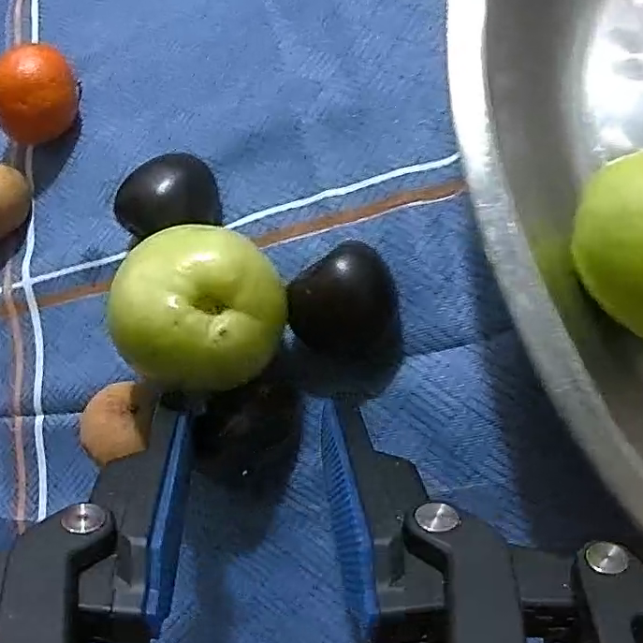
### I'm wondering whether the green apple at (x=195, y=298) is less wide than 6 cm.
yes

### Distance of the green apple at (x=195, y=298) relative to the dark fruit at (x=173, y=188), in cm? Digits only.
4.6

